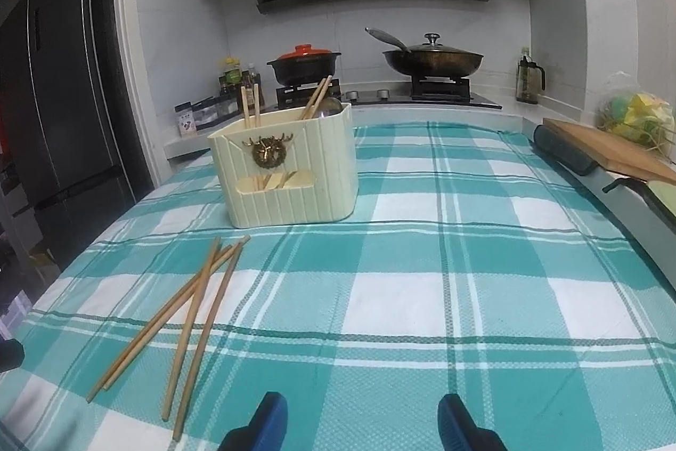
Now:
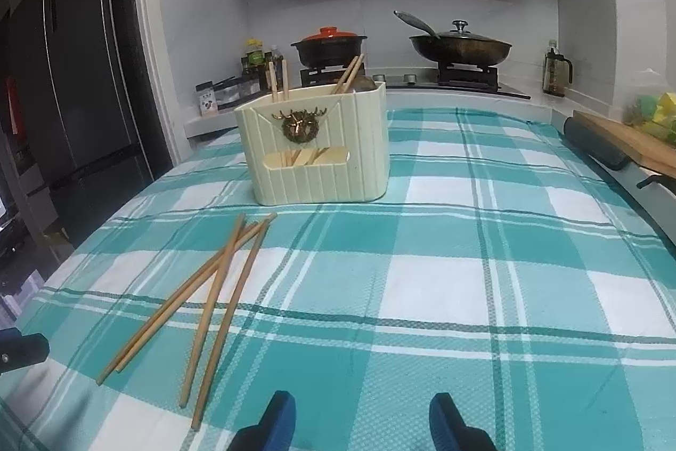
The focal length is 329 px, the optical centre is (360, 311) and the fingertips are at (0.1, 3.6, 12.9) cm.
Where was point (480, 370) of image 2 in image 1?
[436, 379]
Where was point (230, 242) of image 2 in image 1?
[206, 265]
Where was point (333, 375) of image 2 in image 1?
[298, 387]
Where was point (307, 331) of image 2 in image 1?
[276, 348]
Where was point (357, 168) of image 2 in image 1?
[324, 190]
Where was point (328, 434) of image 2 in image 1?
[294, 442]
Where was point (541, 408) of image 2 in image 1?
[495, 412]
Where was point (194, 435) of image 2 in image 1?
[175, 446]
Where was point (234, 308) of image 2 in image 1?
[210, 328]
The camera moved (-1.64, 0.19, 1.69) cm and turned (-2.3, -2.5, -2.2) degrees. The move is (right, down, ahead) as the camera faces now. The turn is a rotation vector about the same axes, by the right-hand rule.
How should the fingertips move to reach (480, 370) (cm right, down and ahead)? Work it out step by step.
Same point in image 1: (436, 379)
Lens distortion: too large to triangulate
Estimated depth: about 18.5 cm
Right of the camera: about 7.2 cm
Down from the camera: about 3.5 cm
From the fingertips = (right, down, depth) - fingertips = (7.2, 3.5, 18.5) - (0.1, 3.6, 12.9) = (7.1, -0.1, 5.6) cm
Between the fingers? no
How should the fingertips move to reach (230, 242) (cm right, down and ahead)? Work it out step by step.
Same point in image 1: (206, 265)
Lens distortion: too large to triangulate
Estimated depth: about 29.8 cm
Right of the camera: about -12.7 cm
Down from the camera: about -6.7 cm
From the fingertips = (right, down, depth) - fingertips = (-12.7, -6.7, 29.8) - (0.1, 3.6, 12.9) = (-12.8, -10.3, 16.9) cm
Between the fingers? no
